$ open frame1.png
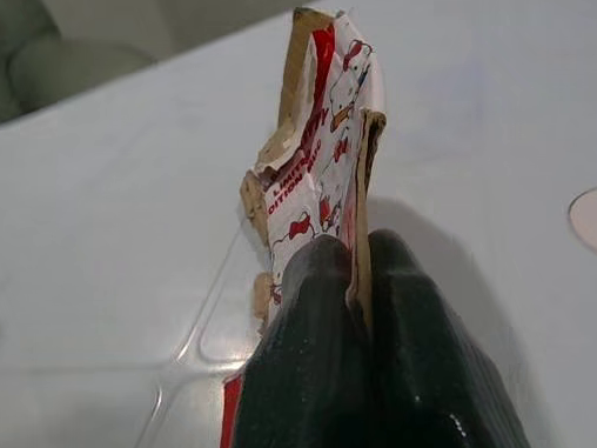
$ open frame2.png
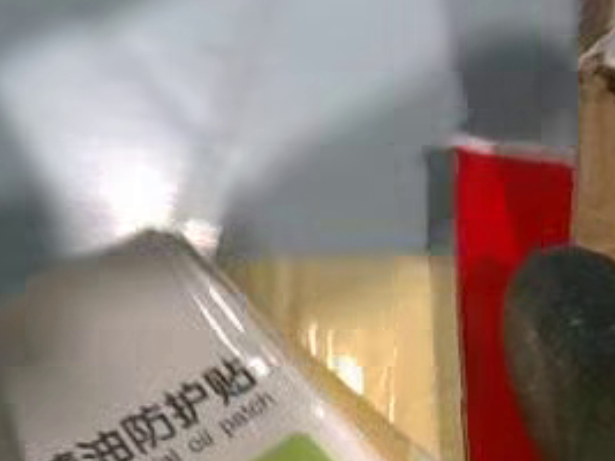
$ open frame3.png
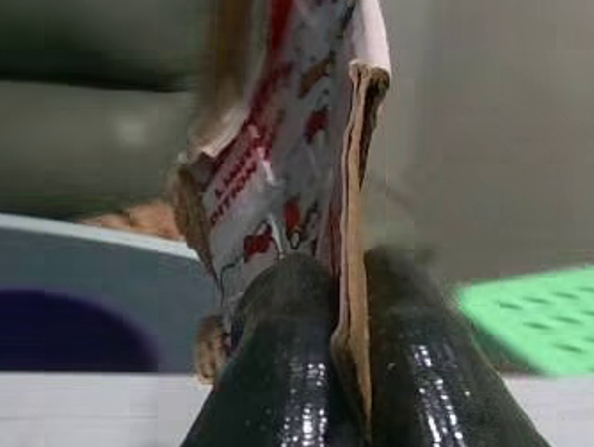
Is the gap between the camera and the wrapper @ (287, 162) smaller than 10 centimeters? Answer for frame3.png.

no

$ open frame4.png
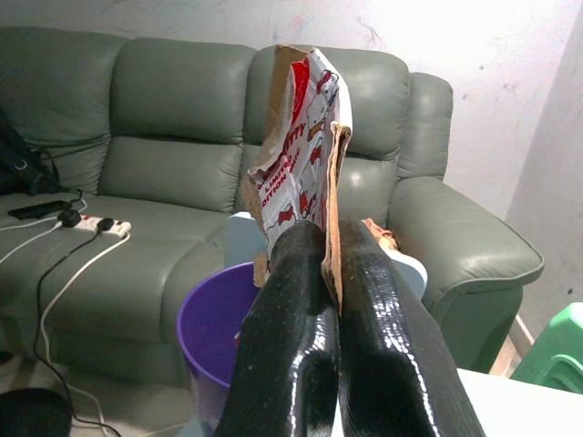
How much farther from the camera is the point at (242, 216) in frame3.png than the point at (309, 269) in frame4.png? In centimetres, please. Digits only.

11.2

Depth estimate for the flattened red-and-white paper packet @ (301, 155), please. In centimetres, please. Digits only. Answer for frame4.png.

15.2

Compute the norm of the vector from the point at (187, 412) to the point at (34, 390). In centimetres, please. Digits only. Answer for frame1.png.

6.1

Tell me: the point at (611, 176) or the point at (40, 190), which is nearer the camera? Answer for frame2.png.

point at (611, 176)

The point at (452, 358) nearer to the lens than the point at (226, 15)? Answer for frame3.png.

yes

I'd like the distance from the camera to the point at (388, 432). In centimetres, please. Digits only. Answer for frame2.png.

9.9

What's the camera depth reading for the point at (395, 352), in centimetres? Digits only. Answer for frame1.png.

6.3

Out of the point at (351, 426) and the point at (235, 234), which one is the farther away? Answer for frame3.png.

point at (235, 234)

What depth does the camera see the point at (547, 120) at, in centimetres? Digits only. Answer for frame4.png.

134.7

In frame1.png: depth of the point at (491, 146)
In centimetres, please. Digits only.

22.7

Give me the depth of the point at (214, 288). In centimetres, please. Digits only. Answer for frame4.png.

57.7

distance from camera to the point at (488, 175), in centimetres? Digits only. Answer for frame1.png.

20.9

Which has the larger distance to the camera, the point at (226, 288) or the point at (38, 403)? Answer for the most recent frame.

point at (38, 403)

